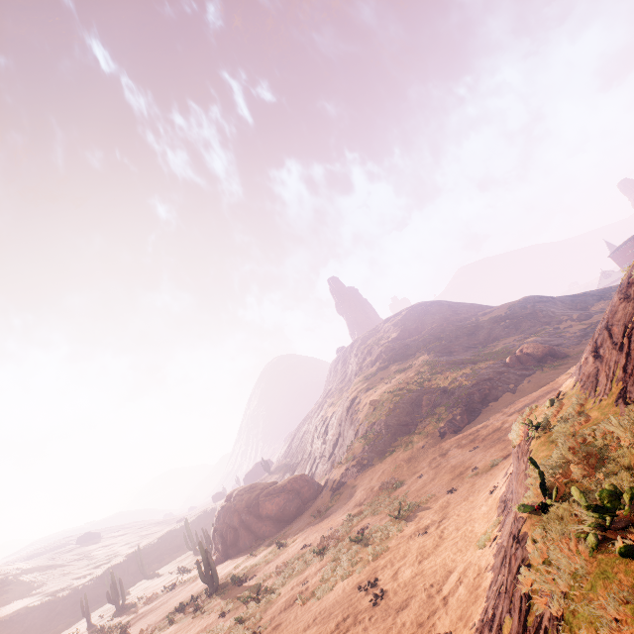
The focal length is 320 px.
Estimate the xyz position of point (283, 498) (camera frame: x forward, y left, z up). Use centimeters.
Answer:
(2955, 309, -1694)

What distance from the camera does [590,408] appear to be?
22.2ft

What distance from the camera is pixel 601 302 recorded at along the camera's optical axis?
54.4m

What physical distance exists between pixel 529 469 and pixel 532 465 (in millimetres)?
2025

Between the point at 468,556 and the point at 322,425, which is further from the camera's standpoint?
the point at 322,425

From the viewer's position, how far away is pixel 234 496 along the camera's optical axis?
31891 millimetres

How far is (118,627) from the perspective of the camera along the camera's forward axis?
82.0 feet

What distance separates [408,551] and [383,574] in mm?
1275

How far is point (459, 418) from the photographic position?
28.8m

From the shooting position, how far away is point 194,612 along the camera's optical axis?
1803 cm

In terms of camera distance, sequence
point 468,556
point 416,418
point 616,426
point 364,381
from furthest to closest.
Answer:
point 364,381, point 416,418, point 468,556, point 616,426

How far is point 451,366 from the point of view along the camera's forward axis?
42.1 meters

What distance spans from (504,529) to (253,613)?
11.9m

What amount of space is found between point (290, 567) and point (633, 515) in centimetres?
1843

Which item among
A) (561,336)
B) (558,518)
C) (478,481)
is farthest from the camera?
(561,336)

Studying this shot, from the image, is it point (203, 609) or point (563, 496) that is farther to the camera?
point (203, 609)

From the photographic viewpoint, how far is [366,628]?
8.62m

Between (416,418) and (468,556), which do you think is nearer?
(468,556)

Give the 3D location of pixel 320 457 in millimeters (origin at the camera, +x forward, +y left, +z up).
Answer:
(52594, -575, -23256)

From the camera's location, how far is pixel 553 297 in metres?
60.5

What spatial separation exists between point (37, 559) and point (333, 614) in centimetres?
10420

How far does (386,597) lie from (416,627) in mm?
2171

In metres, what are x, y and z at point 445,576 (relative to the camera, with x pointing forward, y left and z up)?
(8.90, -3.60, -7.27)
